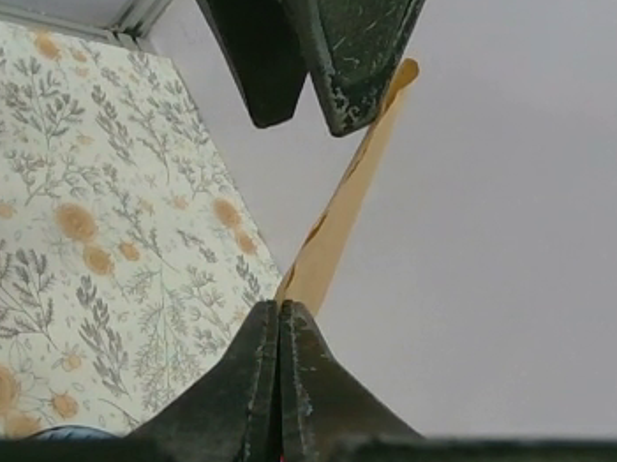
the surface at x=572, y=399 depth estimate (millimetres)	597
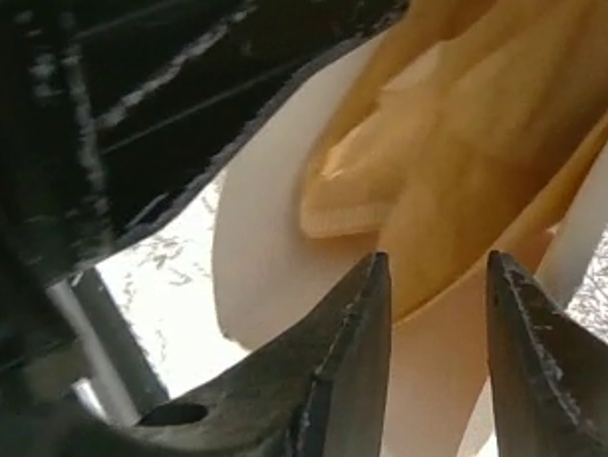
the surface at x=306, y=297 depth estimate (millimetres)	182
